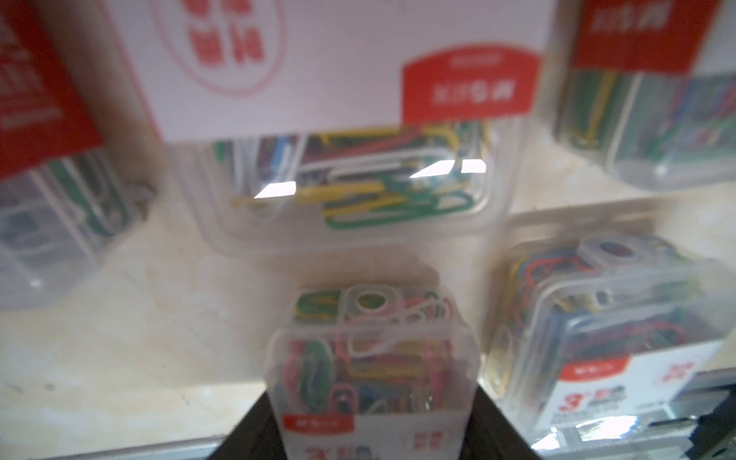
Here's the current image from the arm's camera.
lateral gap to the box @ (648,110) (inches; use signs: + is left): -2
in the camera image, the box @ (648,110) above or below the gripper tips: above
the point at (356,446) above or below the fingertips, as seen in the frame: below
